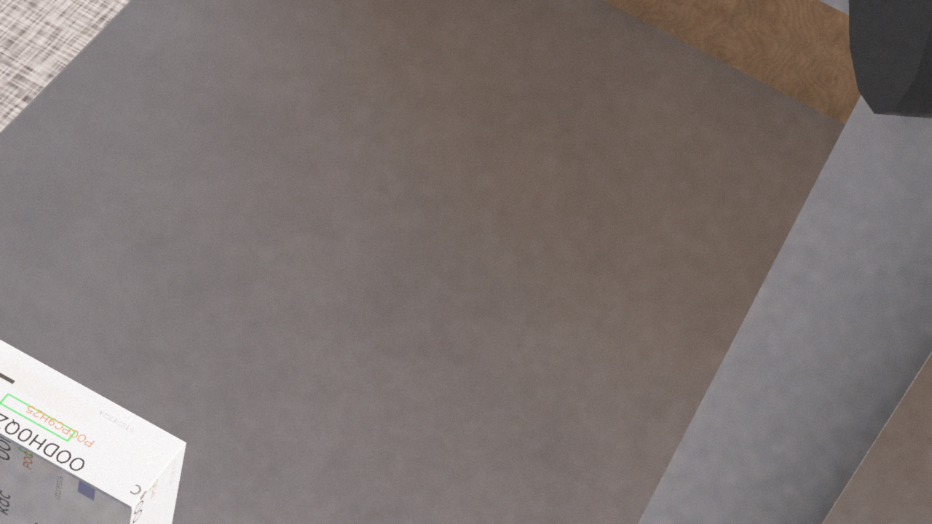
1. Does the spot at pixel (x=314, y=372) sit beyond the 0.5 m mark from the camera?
yes
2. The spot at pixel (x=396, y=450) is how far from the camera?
about 1.34 m
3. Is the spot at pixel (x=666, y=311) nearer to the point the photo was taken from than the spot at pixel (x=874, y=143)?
no
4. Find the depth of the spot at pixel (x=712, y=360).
about 1.41 m
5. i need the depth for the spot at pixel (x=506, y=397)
about 1.38 m
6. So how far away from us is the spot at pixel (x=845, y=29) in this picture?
about 1.50 m
